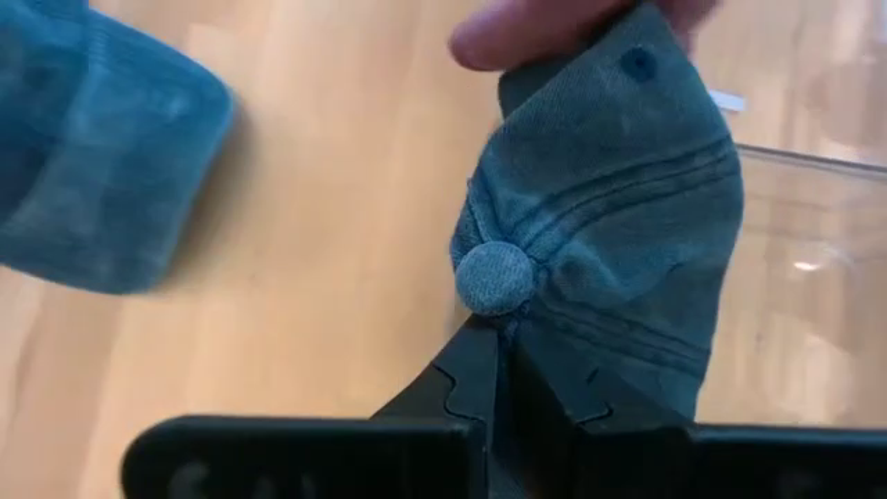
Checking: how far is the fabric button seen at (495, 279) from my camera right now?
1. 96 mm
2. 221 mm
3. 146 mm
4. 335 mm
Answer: 1
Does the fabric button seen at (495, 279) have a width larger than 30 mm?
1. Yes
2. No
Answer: 2
